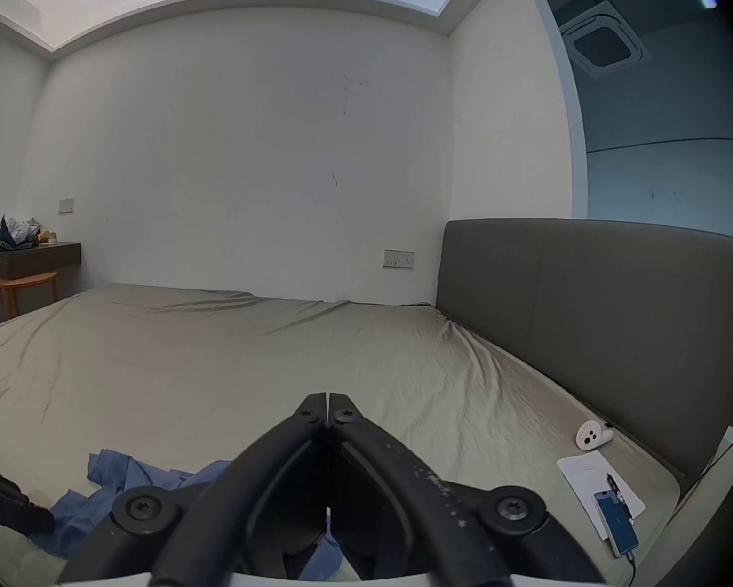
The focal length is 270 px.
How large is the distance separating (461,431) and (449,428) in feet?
0.09

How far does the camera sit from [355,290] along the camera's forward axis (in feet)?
4.79

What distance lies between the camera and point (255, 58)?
1.03 metres

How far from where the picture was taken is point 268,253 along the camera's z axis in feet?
4.30

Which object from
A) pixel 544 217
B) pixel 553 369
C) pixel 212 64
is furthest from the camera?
pixel 212 64

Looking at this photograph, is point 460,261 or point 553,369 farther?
point 460,261

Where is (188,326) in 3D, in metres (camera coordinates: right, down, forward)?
(-0.633, 0.127, 0.813)

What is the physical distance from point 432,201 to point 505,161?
1.674ft

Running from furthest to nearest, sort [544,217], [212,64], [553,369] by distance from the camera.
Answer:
[212,64] > [544,217] > [553,369]

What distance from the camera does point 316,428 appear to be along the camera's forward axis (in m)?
0.08

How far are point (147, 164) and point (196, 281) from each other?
75.8 cm

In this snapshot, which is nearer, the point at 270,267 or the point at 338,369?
the point at 338,369

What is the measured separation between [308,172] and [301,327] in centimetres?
80.2

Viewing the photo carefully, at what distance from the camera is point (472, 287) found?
1188mm

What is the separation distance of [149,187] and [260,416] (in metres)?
1.41

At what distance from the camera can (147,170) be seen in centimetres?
102.9

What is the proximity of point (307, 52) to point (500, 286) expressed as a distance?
5.215ft

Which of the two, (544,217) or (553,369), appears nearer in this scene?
(553,369)

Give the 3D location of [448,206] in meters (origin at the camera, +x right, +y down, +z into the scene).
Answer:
(0.487, -0.500, 1.473)

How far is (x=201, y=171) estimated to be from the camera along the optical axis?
1122 millimetres

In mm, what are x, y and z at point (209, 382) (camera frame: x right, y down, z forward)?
(-366, 219, 537)

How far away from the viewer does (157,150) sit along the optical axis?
1019mm

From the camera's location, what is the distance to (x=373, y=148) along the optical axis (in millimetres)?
1311
